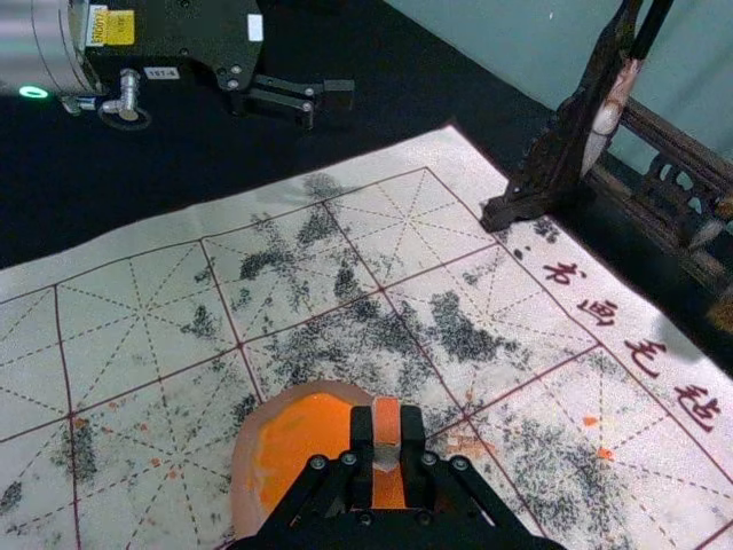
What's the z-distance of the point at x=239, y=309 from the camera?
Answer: 29.2 cm
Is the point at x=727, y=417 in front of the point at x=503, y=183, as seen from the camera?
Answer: Yes
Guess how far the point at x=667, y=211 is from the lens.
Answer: 25.4 cm
